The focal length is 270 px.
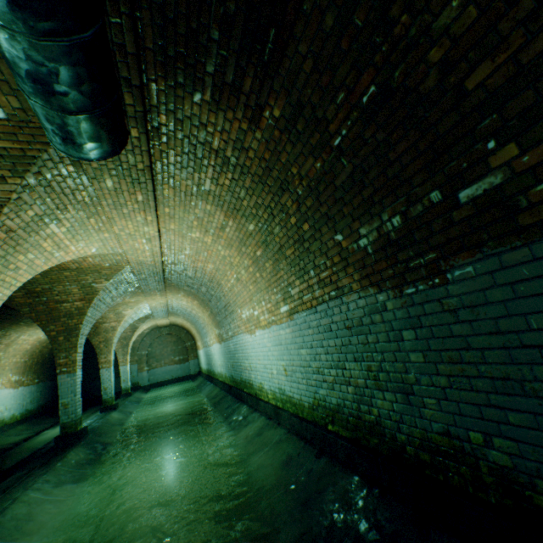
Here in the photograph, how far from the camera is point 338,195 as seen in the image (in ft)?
9.11

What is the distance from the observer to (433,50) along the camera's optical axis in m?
1.64

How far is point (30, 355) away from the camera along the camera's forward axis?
49.0ft

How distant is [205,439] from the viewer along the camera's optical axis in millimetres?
6348

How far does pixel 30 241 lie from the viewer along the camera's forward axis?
4.31 m

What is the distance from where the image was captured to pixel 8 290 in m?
4.45

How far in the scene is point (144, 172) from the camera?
13.0 ft

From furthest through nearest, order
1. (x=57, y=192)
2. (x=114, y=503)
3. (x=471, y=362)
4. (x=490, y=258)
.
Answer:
1. (x=114, y=503)
2. (x=57, y=192)
3. (x=471, y=362)
4. (x=490, y=258)

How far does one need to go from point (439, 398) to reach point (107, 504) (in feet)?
17.3

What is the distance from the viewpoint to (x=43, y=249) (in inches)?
186

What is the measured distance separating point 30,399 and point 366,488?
19.9m

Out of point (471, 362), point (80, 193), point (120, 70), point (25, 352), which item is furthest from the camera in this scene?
point (25, 352)

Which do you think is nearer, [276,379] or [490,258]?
[490,258]

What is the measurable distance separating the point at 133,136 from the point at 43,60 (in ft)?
5.89

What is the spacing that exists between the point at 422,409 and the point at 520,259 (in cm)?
144

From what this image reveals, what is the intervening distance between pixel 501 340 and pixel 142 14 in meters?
3.61

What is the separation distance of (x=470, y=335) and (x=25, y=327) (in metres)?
16.5

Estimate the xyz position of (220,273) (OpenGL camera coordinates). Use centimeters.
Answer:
(-137, -6, -725)

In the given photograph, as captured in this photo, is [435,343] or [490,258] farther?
[435,343]

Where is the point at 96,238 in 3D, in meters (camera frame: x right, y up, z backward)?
(-3.60, 0.67, -5.58)

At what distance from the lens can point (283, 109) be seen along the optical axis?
8.66ft

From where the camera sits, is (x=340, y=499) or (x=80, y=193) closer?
(x=340, y=499)

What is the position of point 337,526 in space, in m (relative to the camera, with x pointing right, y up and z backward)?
(0.62, -2.41, -2.57)
